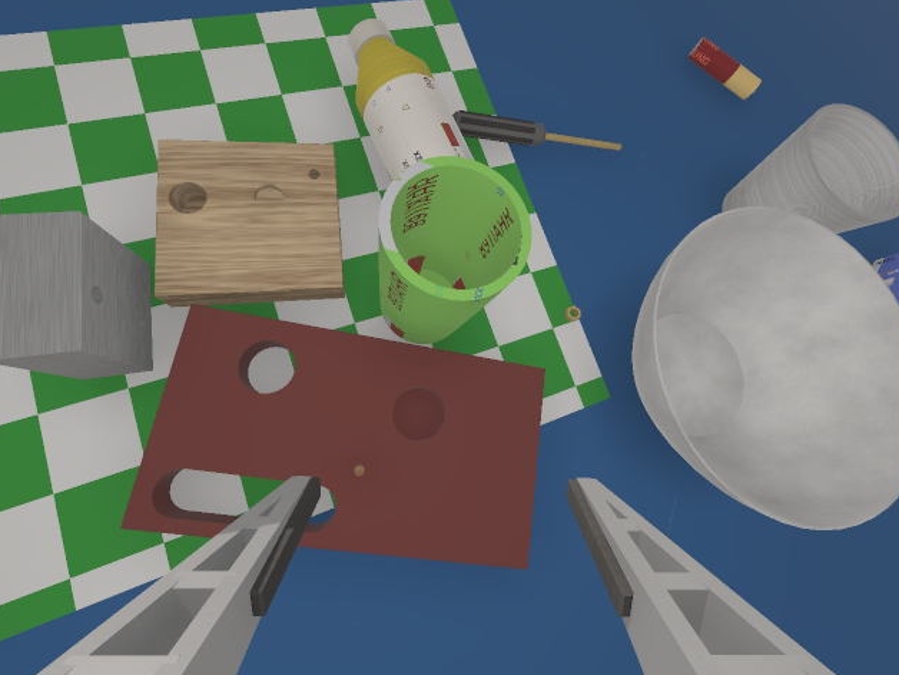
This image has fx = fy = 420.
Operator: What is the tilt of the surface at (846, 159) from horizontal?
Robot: about 81°
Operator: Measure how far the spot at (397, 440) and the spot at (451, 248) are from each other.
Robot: about 12 cm
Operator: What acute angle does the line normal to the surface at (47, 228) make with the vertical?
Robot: about 0°
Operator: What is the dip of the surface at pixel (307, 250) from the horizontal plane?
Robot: about 0°
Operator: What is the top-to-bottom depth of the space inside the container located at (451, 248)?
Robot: about 11 cm
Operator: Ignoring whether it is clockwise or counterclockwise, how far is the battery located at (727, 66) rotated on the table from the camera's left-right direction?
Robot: about 33°
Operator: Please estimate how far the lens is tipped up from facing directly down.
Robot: about 16°
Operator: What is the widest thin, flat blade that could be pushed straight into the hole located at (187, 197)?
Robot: about 2 cm
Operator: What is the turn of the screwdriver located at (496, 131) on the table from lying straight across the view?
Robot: about 1°
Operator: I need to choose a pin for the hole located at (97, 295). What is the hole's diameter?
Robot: about 1 cm
